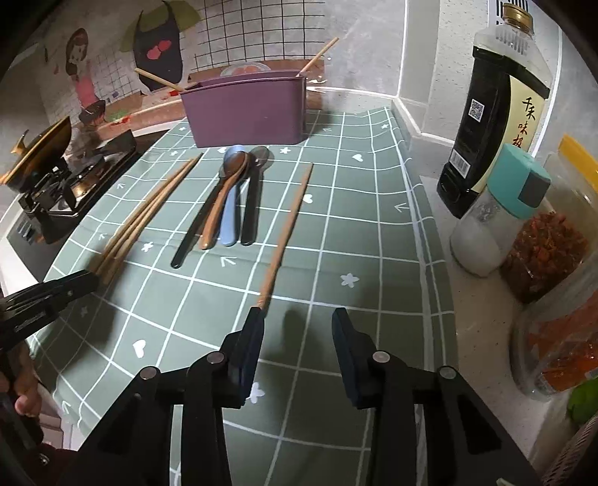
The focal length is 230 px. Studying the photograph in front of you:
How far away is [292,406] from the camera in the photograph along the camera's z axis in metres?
0.119

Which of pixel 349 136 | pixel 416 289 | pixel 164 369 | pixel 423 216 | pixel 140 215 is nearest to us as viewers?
pixel 164 369

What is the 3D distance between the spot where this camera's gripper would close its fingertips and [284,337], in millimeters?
30

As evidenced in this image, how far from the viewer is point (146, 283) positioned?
0.177 meters

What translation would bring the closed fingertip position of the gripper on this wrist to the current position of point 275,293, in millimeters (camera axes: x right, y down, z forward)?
(-18, -7, 40)

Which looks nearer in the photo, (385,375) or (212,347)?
(385,375)

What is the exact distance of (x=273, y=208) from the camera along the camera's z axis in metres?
0.228

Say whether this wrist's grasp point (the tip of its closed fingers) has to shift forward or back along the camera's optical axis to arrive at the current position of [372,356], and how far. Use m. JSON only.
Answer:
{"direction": "back", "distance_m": 0.052}

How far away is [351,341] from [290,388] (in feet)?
0.219

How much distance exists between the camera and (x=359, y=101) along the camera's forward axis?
37.0 cm

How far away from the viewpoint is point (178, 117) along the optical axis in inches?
17.77

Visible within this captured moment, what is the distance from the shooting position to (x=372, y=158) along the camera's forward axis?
27.9 centimetres

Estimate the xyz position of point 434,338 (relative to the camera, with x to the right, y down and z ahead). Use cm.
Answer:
(9.5, 5.8, 13.1)

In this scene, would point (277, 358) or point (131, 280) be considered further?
point (131, 280)

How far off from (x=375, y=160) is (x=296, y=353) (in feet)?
0.839

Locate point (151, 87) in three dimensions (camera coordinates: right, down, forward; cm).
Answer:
(-38.2, -43.6, 38.9)

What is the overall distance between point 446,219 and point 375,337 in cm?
16.6

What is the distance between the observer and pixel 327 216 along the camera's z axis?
0.219 meters

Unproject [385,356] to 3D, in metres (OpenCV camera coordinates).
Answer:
(0.033, 0.039, 0.077)

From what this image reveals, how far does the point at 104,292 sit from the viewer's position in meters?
0.170

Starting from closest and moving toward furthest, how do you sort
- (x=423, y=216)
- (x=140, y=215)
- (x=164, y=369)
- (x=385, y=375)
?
(x=385, y=375)
(x=164, y=369)
(x=423, y=216)
(x=140, y=215)

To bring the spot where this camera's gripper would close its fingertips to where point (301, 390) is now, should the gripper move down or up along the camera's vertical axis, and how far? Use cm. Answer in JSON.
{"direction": "down", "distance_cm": 4.9}

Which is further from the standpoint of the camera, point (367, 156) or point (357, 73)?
point (357, 73)

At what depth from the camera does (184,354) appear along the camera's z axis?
0.140m

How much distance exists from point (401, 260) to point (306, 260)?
8.0 cm

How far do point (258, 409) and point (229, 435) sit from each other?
2.7 cm

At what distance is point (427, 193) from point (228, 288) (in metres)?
0.247
